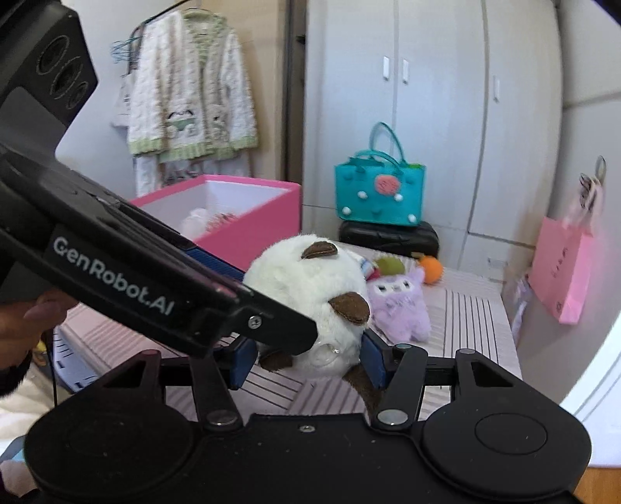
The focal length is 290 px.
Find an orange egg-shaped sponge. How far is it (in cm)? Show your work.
Position in the image: (432, 266)
Opposite edges: (428, 255), (435, 282)
Apparent size = sqrt((435 - 428)^2 + (282 - 255)^2) = 28 px
Actual size: about 4.0 cm
Depth = focal length * actual size / apparent size = 290 * 4.0 / 28 = 41.4 cm
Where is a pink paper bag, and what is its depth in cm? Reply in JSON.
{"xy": [555, 278], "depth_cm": 64.2}
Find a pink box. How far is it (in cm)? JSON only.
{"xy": [266, 207], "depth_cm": 37.3}
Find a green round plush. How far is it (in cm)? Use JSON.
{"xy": [389, 264], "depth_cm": 39.2}
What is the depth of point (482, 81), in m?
0.74
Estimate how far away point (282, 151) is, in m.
1.29
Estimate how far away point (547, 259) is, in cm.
70.9
